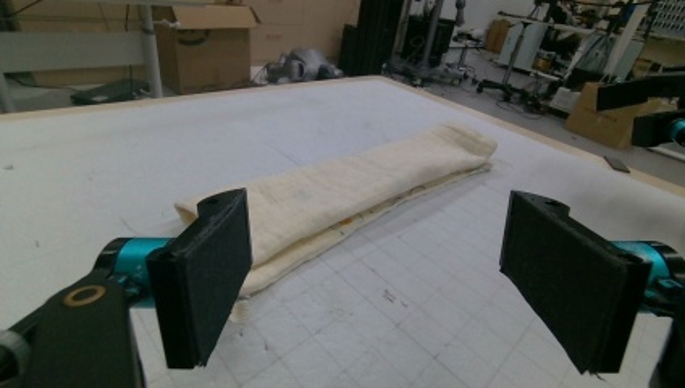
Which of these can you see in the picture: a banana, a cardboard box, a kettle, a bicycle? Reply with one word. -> Box
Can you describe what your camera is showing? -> Open black gripper jaws are in front of a folded cream cloth on a white table, with a cluttered workshop in the background.
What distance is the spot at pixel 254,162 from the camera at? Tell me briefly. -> About 12.2 in.
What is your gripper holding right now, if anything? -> Nothing, the jaws are open
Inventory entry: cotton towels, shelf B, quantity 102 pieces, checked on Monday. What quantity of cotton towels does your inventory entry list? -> 102 pieces
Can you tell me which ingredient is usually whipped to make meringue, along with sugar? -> Egg whites
